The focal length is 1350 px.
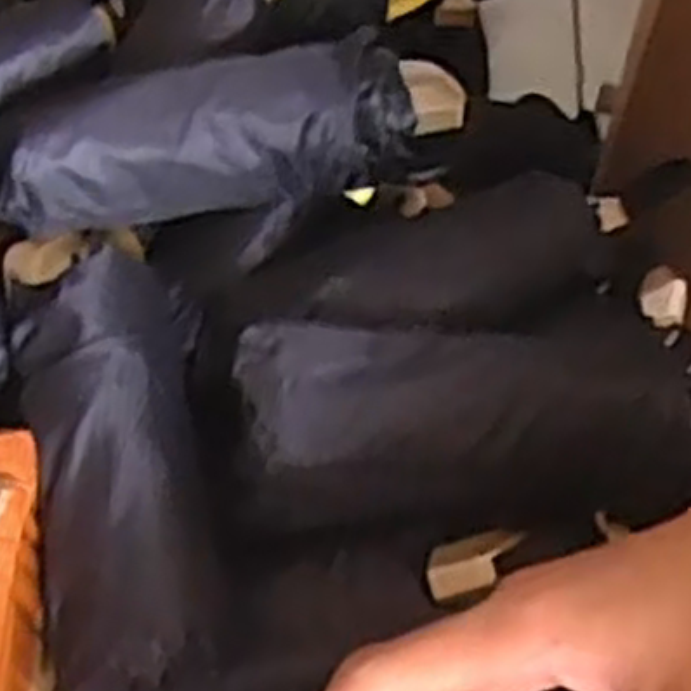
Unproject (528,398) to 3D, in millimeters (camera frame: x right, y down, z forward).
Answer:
(59, 17, 431)

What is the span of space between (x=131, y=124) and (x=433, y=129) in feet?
0.369

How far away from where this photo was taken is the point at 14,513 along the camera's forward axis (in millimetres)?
434

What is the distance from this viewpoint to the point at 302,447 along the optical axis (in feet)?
1.395

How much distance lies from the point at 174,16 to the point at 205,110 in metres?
0.089

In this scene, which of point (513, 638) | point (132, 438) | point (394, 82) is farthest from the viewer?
point (394, 82)

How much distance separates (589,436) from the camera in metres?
0.439

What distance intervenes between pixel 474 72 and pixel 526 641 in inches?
17.49

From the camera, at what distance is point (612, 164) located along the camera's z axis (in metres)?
0.559

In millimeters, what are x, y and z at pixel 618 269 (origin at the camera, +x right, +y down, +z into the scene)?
(105, -29, 517)

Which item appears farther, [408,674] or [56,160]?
[56,160]

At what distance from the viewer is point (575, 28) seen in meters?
0.781

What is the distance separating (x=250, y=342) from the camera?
42.5 cm

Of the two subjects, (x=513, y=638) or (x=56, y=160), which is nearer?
(x=513, y=638)

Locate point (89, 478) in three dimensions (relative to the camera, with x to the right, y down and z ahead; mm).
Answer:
(-84, 44, 442)

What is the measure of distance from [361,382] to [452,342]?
0.115 ft

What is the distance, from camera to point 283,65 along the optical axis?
49.7 cm

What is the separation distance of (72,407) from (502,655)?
19.2 centimetres

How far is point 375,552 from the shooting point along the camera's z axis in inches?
17.48

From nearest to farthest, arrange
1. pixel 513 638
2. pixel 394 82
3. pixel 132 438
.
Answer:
pixel 513 638 < pixel 132 438 < pixel 394 82

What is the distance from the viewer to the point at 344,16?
2.200 feet

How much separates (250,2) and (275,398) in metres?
0.204
